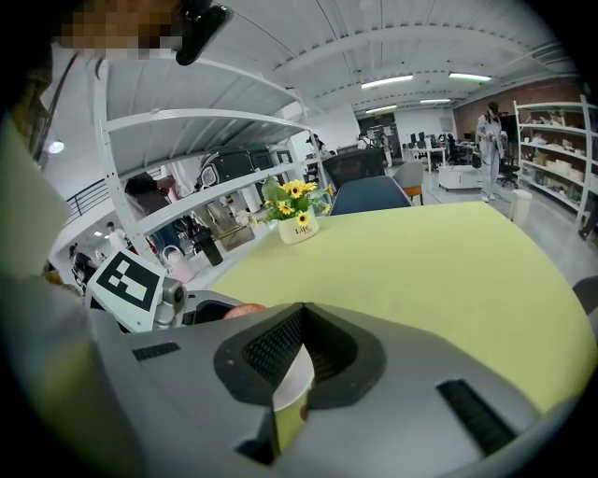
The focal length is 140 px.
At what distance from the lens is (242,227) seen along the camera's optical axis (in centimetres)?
82.7

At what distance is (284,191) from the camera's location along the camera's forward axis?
1.114 feet

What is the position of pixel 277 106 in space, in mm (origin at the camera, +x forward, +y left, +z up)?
(1458, 328, 1704)

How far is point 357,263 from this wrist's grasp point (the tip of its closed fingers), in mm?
205

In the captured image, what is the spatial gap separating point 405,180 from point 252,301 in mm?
1602

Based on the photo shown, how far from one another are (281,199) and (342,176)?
3.066ft

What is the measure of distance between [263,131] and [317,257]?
1428mm

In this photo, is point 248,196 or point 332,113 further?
point 332,113

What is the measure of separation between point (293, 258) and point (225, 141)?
1342 millimetres

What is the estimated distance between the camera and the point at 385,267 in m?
0.239

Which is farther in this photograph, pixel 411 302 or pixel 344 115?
pixel 344 115

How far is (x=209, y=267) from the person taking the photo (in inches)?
27.20

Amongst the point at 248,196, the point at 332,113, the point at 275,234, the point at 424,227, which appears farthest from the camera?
the point at 332,113

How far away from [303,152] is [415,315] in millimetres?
5654

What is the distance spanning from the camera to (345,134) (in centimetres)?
444.3

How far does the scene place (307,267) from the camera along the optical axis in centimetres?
31.1

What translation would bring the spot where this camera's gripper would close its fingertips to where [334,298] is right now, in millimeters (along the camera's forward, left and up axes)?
(114, -60, -50)

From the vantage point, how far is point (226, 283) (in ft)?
1.128

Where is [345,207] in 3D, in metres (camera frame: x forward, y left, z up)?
(0.688, -0.217, 0.145)

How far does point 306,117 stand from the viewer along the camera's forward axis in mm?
1570

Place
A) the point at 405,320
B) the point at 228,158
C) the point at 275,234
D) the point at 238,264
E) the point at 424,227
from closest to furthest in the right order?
the point at 405,320 → the point at 424,227 → the point at 238,264 → the point at 275,234 → the point at 228,158

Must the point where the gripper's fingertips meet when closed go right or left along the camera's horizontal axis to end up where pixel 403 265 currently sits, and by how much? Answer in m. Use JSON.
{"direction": "right", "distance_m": 0.193}

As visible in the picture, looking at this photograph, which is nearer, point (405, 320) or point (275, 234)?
point (405, 320)

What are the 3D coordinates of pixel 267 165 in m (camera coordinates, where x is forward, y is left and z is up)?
(1.099, 0.289, 0.596)

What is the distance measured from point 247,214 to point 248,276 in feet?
1.894

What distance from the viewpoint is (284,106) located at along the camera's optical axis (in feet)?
4.971

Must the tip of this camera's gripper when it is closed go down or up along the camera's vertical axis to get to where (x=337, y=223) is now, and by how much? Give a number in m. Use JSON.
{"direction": "up", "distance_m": 0.095}
